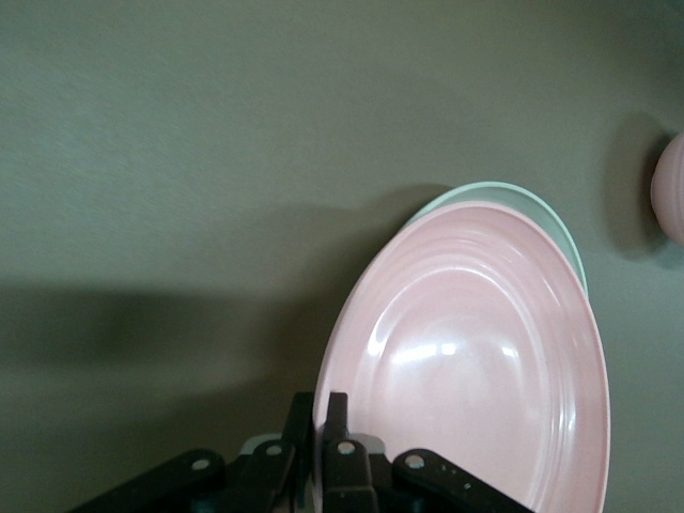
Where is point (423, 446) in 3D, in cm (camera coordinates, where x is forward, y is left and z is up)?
(18.4, -3.5, -8.3)

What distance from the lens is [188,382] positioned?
0.621 ft

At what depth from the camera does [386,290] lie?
17.5 centimetres

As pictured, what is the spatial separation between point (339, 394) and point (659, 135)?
0.40 meters

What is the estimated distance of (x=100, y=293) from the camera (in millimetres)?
170

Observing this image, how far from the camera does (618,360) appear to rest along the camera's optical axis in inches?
14.32

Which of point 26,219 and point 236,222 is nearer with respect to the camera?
point 26,219

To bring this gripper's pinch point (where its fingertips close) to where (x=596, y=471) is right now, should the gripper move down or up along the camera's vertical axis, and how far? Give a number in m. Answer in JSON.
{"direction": "down", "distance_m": 0.048}

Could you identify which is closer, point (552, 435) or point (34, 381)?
point (34, 381)

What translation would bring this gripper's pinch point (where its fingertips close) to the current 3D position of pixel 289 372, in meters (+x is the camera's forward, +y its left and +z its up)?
(0.049, 0.019, 0.005)

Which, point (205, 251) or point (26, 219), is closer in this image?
point (26, 219)

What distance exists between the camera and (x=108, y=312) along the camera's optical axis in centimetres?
17.2

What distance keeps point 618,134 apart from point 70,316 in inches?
16.01

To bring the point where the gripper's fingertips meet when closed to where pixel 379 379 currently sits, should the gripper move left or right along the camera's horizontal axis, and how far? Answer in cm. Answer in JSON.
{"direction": "right", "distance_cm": 2.5}

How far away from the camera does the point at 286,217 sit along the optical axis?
0.21 metres

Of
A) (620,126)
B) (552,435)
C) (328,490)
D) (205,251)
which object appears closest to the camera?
(328,490)

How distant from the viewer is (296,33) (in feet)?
0.67

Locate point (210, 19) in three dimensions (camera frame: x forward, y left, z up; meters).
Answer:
(0.185, 0.061, 0.109)

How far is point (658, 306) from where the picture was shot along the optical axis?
0.39 meters

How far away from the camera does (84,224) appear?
167mm

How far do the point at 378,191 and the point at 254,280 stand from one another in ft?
0.28

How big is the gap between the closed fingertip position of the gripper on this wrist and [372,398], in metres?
0.02

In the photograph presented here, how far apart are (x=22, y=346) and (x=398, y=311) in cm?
14.9

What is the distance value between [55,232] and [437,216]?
0.511 ft

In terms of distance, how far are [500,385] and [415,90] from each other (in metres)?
0.17

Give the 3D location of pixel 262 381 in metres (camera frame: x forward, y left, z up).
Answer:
(0.206, 0.041, -0.060)

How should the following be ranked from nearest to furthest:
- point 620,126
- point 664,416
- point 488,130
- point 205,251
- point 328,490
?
point 328,490 → point 205,251 → point 488,130 → point 620,126 → point 664,416
